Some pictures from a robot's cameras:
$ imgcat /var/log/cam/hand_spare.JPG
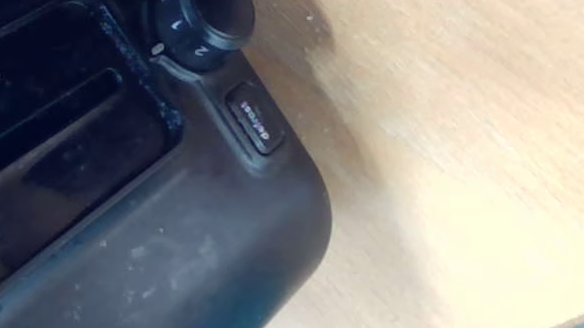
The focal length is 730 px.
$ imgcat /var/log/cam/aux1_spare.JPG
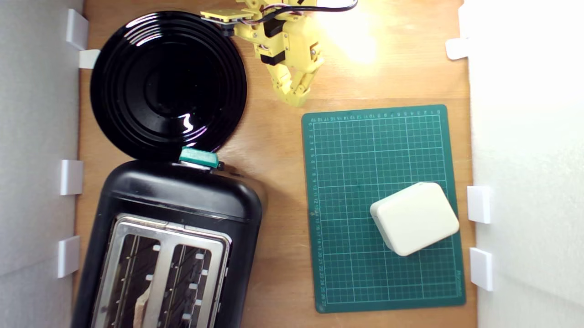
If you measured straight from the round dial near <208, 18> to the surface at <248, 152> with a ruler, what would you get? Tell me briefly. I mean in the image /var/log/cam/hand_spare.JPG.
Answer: Roughly 4.7 cm.
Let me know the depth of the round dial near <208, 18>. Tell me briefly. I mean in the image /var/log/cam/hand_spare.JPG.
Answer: About 23.9 cm from the camera.
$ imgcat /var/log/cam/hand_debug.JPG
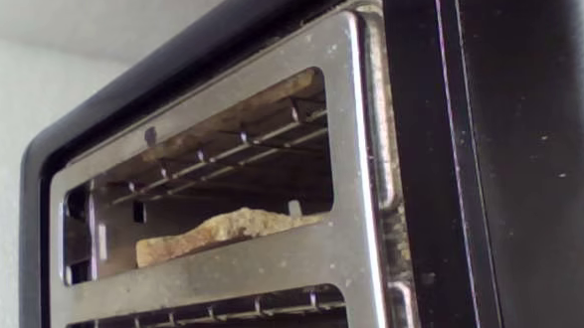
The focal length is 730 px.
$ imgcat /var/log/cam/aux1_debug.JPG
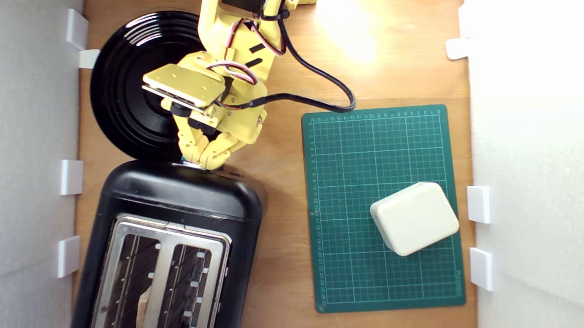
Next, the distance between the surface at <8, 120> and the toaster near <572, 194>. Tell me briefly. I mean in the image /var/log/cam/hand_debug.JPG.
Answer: 40.0 cm or so.
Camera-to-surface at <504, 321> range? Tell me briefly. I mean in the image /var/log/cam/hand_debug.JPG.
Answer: Around 17.8 cm.
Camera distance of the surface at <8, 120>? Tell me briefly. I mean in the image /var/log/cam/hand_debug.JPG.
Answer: Somewhere near 48.2 cm.
